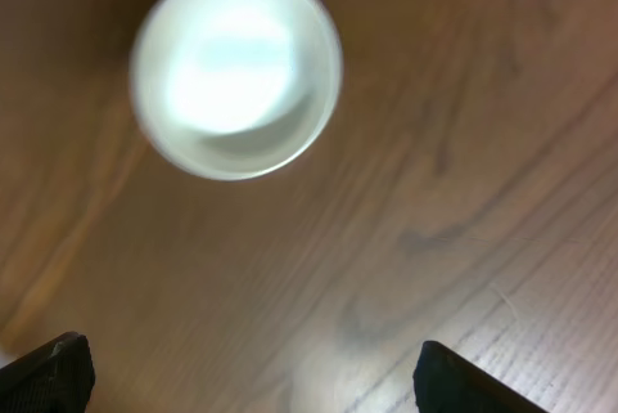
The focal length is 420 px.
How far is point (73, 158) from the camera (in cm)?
30.8
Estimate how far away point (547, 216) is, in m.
0.268
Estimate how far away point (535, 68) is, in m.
0.260
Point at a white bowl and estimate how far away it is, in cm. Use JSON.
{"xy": [235, 73], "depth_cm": 28.6}
